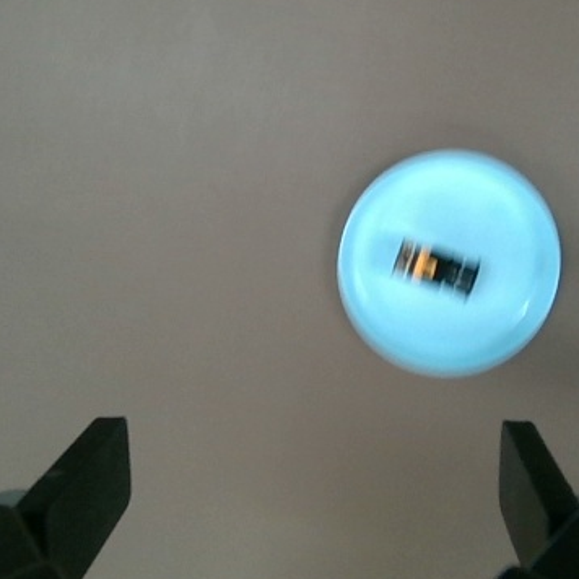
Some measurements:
Give me the fingertip distance to the blue plate at (456, 202). Tell me briefly.
Answer:
The straight-line distance between the gripper tips and the blue plate at (456, 202) is 0.390 metres.
